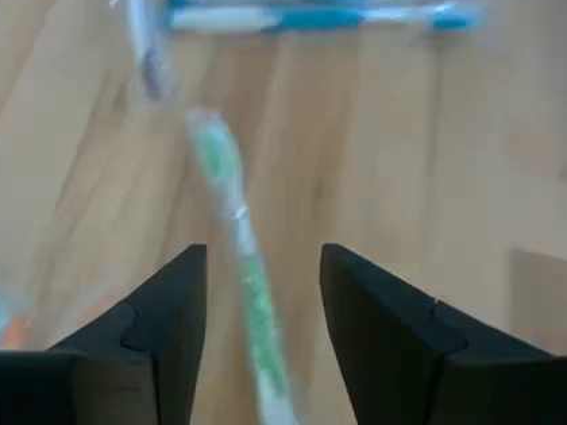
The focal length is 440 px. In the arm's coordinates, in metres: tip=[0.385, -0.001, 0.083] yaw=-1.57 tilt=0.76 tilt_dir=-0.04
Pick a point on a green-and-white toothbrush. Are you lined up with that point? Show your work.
Green-and-white toothbrush: at (239, 243)
Going straight down, the gripper lands at: (246, 313)
Offset right in the picture ≈ -0.003 m
Offset up in the picture ≈ 0.031 m
Picture right, in the arm's axes = (cos(yaw), sin(yaw)) = (cos(-1.57), sin(-1.57)) = (0.001, -1.000)
Picture up, in the arm's axes = (-sin(yaw), cos(yaw)) = (1.000, 0.001)
Move = offset right × picture right + offset up × picture up = -0.003 × (0.001, -1.000) + 0.031 × (1.000, 0.001) = (0.031, 0.003) m
Target = tip + move = (0.385, -0.001) + (0.031, 0.003) = (0.416, 0.002) m
Distance to move = √(0.031² + 0.003²) = 0.031 m
Lined up (within 0.02 m)? 0.031 ≥ 0.02, so no
